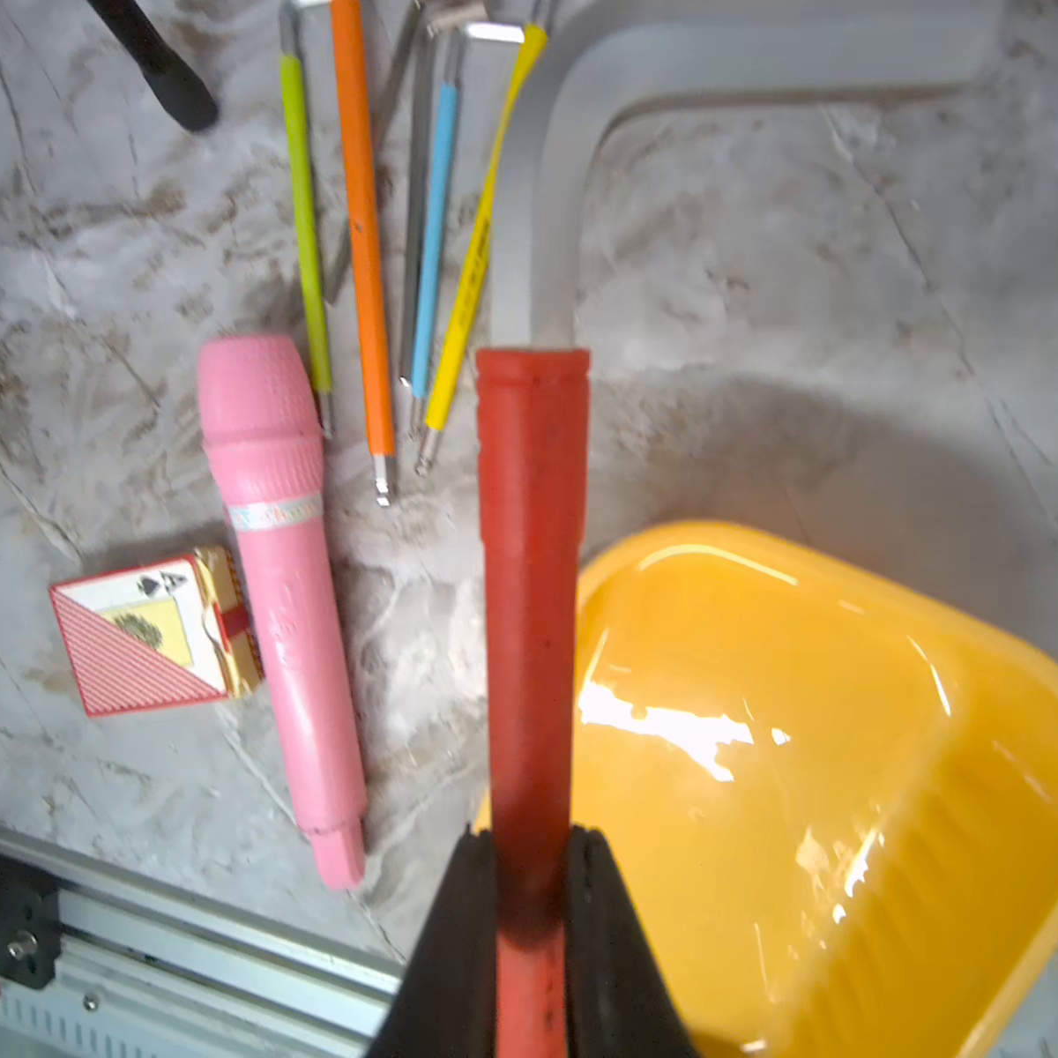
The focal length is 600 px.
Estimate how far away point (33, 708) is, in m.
0.330
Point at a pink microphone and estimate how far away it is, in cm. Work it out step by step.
Pixel: (256, 391)
Edge pixels: (248, 335), (323, 879)
Apparent size = √((323 - 248)² + (879 - 335)²) = 549 px
True size ≈ 22.4 cm
Distance = focal length × true size / apparent size = 600 × 22.4 / 549 = 24.5 cm
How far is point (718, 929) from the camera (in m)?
0.259
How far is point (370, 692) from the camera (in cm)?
28.1
